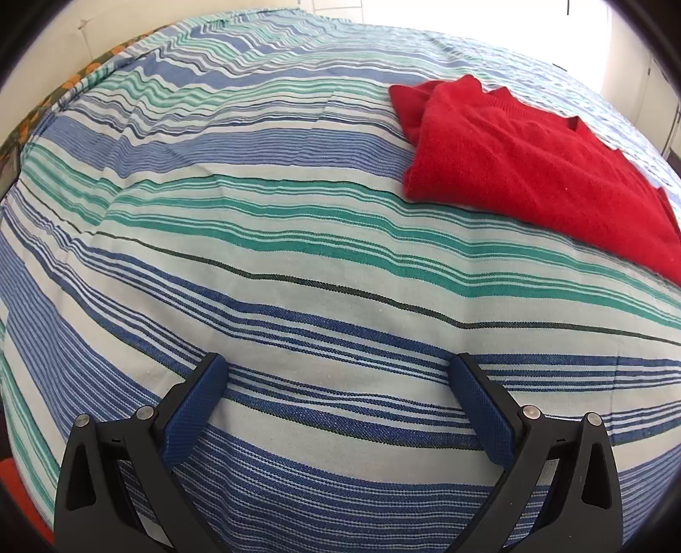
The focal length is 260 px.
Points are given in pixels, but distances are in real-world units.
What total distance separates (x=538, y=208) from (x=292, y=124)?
19.8cm

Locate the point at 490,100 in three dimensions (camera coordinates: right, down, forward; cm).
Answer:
(18.6, -21.8, 22.1)

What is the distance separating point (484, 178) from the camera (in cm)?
13.2

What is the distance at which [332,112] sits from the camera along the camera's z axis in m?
0.201

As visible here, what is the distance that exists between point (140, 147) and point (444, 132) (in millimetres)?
311

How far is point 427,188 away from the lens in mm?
138

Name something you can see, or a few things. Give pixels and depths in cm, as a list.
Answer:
- red sweater (531, 169): 13.1 cm
- striped bedspread (297, 264): 11.4 cm

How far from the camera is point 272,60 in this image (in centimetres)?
34.2

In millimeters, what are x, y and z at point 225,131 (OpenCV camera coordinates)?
(-105, -141, 204)

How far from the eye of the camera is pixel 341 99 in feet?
0.724

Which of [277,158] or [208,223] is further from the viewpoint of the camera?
[277,158]

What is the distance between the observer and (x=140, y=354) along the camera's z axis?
92 millimetres

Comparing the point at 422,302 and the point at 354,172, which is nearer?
the point at 422,302

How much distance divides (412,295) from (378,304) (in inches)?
0.58

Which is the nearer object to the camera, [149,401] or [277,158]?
[149,401]

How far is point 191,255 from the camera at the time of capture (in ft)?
0.406

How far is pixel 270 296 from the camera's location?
0.350 feet

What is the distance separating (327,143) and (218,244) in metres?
0.104
